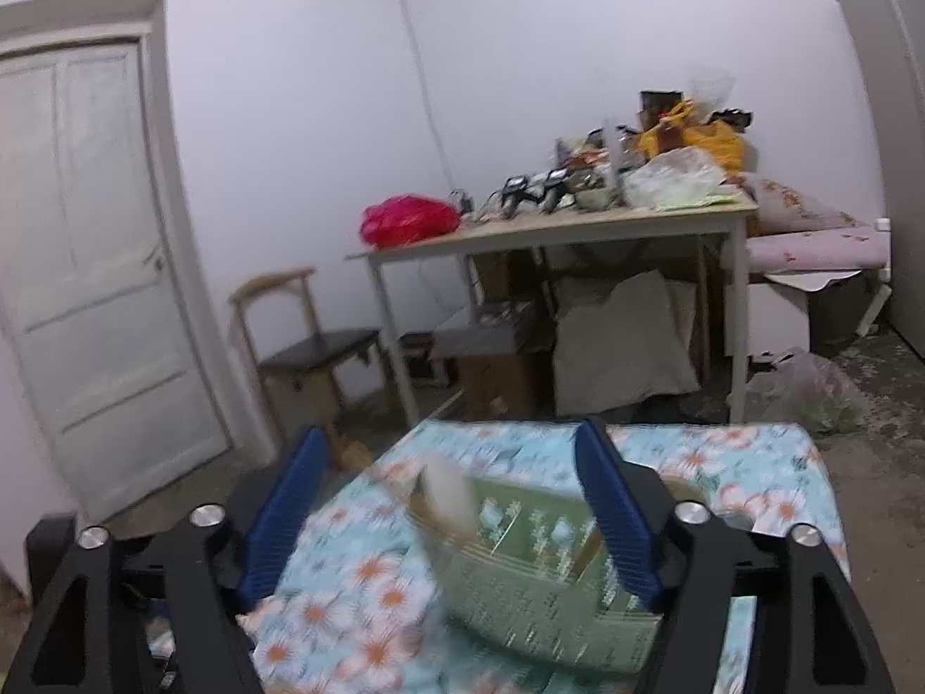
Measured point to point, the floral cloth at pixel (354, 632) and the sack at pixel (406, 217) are 44.6 in apart.
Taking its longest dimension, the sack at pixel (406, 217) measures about 11.6 in.
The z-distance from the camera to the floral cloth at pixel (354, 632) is 11.3 in.
